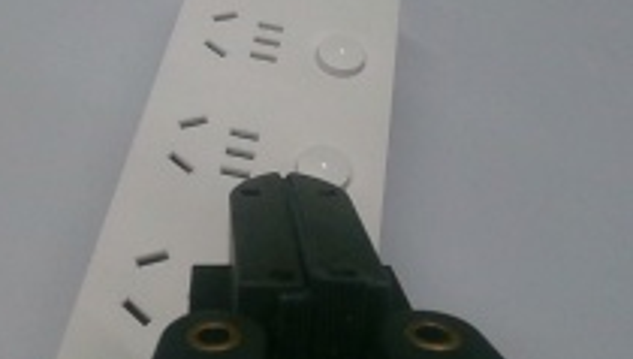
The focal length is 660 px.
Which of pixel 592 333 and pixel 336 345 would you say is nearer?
pixel 336 345

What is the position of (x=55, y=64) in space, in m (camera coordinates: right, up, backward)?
(-0.089, 0.039, -0.213)

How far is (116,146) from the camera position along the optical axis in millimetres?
200

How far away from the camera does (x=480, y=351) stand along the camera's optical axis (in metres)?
0.070

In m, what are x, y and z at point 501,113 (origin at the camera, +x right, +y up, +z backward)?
(0.063, 0.023, -0.242)

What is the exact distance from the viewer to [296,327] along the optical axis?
2.86 inches

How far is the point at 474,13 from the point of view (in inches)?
10.55

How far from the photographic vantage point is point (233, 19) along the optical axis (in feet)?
0.647

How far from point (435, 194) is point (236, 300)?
14.9 centimetres

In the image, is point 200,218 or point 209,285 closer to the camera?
point 209,285

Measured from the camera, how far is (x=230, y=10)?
19.9 centimetres

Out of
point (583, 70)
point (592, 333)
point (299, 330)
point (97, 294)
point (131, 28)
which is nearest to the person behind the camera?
point (299, 330)

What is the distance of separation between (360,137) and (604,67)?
0.129 meters

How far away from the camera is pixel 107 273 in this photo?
0.475ft

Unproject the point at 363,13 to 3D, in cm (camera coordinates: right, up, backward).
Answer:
(1.4, 5.2, -21.0)

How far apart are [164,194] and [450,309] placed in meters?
0.089

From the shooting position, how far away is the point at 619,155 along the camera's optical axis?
241 millimetres

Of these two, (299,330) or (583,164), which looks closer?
(299,330)

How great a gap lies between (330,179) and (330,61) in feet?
0.132

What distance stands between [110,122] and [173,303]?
8.4 cm

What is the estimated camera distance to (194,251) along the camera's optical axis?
15.2 cm

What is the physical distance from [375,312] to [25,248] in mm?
134

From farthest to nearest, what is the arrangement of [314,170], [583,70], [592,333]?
[583,70] → [592,333] → [314,170]
